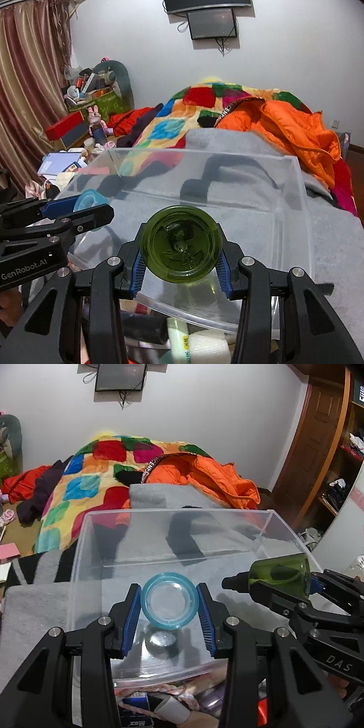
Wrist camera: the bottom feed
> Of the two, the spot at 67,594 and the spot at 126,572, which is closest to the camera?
the spot at 67,594
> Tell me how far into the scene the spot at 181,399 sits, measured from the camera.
approximately 1.139 m
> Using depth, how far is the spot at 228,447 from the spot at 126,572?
approximately 1.930 m
